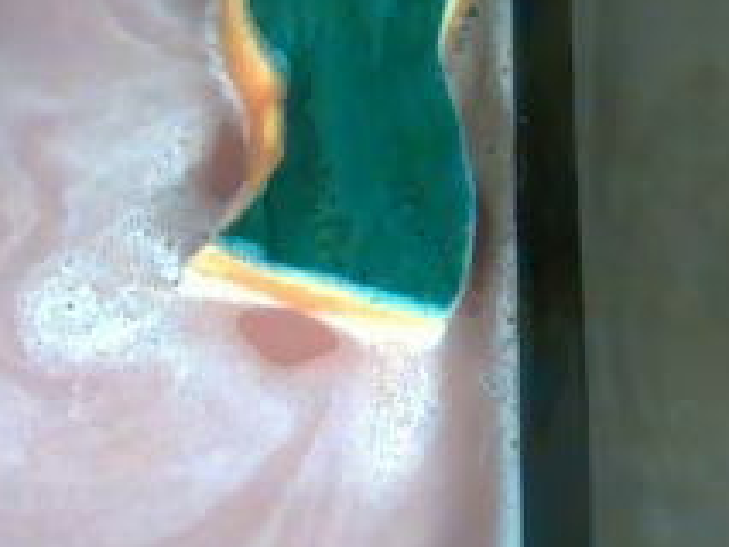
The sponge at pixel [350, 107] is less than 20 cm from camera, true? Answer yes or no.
no

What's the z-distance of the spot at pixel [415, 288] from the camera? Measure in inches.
approximately 11.0 in

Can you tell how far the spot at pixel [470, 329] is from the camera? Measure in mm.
approximately 306 mm

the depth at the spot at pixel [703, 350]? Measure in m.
approximately 0.322 m

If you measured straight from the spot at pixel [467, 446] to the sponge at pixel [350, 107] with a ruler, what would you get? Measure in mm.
approximately 95 mm

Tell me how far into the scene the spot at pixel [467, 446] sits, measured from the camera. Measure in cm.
approximately 29.5 cm

